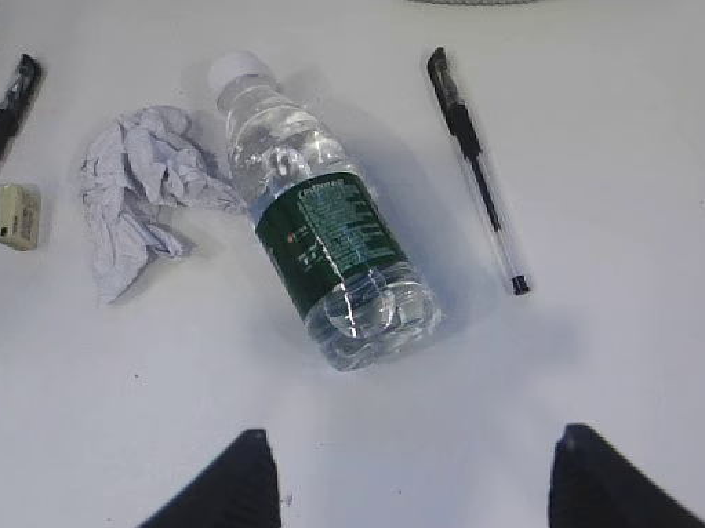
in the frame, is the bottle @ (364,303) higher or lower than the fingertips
higher

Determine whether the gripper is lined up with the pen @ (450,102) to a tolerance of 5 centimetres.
yes

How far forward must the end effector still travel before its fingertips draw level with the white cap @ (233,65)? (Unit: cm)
27.8 centimetres

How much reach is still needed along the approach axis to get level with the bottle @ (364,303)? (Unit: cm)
17.9 centimetres

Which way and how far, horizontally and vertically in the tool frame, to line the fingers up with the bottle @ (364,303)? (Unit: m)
0.017 metres left, then 0.053 metres down

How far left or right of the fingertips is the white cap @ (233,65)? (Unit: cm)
8.6 centimetres left

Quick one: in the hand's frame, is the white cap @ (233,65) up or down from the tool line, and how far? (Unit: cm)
4.0 centimetres up

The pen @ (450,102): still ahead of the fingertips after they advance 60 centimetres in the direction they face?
no

